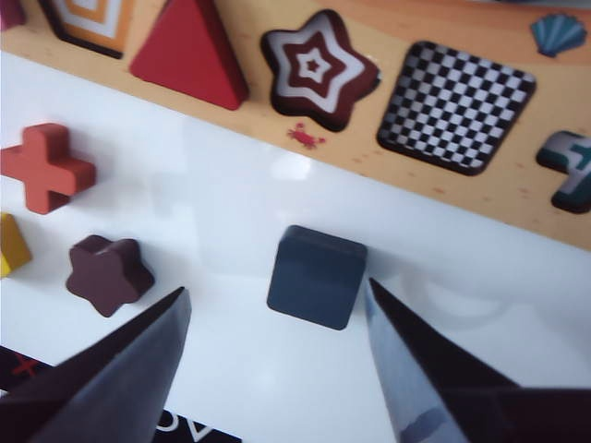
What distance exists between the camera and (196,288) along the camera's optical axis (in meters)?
0.181

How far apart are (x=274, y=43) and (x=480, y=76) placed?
0.193 feet

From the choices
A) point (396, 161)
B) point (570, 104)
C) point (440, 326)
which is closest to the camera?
point (570, 104)

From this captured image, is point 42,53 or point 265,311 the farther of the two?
point 265,311

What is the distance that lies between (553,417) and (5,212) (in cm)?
21.2

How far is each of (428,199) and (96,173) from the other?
0.129 meters

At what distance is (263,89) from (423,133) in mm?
51

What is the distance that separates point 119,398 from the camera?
76mm

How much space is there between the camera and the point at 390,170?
0.451 feet

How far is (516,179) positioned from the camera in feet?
0.418

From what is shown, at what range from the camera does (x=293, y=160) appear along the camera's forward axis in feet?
0.493

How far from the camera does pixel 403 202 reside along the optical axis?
0.149m

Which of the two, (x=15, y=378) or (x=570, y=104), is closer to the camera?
(x=570, y=104)

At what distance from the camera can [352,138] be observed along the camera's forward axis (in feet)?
0.438

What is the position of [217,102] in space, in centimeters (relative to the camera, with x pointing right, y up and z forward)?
(-2.6, 3.6, 12.9)

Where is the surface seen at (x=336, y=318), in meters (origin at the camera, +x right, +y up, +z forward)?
(0.013, -0.037, 0.158)

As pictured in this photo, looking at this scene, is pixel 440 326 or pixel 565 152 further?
pixel 440 326

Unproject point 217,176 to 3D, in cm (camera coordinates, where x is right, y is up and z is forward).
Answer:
(-3.2, 1.6, 15.9)

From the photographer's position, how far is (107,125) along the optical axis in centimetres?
15.9

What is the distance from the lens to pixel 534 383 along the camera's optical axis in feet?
0.554

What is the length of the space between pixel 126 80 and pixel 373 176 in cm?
9.0

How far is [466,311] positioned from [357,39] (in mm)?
108

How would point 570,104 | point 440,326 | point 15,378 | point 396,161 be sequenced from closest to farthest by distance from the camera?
point 570,104 < point 396,161 < point 440,326 < point 15,378
